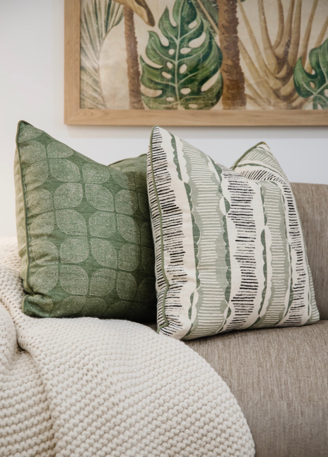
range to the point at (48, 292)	106.6 cm
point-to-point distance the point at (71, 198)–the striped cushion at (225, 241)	36.4 cm
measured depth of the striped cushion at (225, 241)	110.4 cm
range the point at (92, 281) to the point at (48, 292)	10.0 cm
